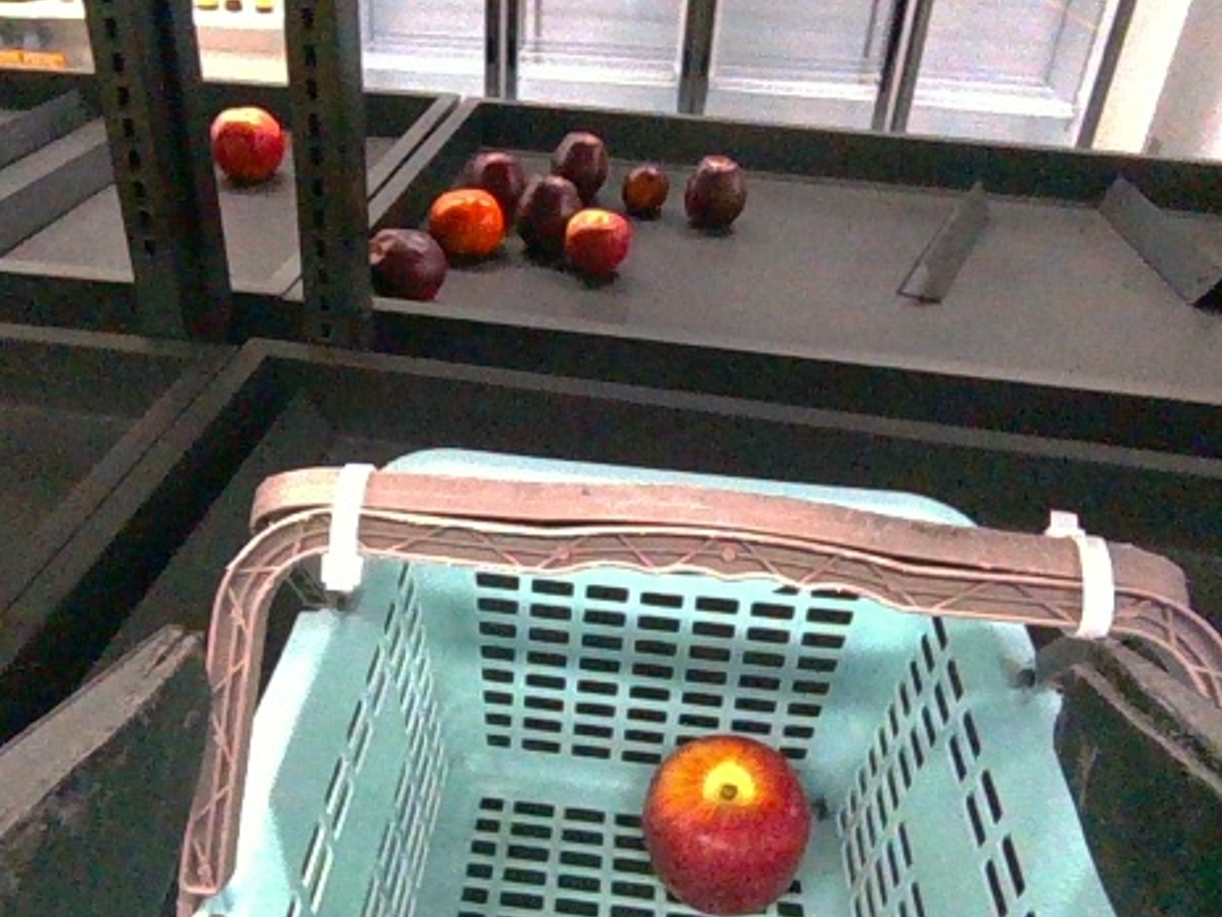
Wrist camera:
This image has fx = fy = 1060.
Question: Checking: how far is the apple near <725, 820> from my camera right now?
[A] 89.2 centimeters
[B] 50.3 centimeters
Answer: B

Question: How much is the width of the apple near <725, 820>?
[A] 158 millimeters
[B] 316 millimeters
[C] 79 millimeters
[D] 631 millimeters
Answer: C

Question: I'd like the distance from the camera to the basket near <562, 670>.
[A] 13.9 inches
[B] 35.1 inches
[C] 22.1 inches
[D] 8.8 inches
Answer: C

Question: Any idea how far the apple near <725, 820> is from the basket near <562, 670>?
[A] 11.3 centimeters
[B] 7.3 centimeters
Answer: A

